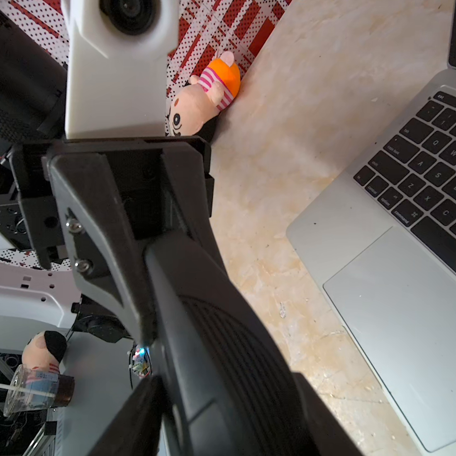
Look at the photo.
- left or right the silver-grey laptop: Right.
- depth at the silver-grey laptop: 210 millimeters.
